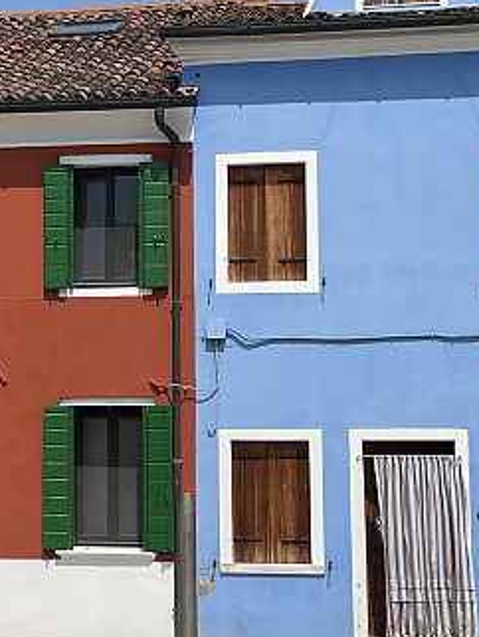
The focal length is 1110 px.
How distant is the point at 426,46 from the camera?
13603 millimetres

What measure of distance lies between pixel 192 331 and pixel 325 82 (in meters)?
3.49

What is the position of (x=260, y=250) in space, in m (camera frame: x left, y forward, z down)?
(-0.26, 13.84, -0.84)

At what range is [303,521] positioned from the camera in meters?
13.3

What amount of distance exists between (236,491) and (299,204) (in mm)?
3628

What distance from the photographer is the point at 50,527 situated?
1367cm

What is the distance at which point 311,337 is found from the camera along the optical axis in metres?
13.6

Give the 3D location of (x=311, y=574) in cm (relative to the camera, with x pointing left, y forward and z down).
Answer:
(-86, 1316, 305)

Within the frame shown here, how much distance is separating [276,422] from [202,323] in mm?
1527

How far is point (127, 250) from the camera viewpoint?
1425 centimetres

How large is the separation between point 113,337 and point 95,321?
0.31m

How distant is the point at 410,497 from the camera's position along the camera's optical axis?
13.2 meters

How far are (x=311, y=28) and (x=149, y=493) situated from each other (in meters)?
5.96

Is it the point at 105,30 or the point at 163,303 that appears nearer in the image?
the point at 163,303

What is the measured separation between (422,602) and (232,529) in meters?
2.41

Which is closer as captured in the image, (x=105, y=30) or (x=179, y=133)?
(x=179, y=133)

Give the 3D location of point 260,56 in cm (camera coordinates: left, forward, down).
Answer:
(-26, 1392, -325)

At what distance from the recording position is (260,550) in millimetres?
13361

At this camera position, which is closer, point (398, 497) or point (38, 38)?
point (398, 497)

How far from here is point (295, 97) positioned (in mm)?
13896

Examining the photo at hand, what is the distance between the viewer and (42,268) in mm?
14204
